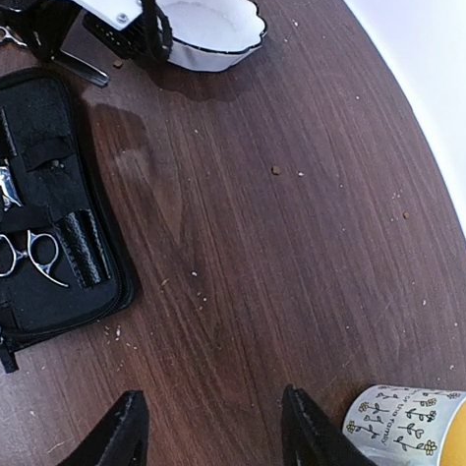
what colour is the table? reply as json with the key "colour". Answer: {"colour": "brown"}
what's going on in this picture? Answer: a dark wood-look table with some crumbs on it holds a black case of scissors and a white bowl with a dark rim, with a white patterned cup-like item at the bottom right and black gripper fingers at the bottom edge.
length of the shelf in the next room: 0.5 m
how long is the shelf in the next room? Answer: the shelf in the next room is 0.5 m long.
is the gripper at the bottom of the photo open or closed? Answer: it's open, with a wide gap between its two fingers.
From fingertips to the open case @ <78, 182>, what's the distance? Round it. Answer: The open case @ <78, 182> is 8 inches away.
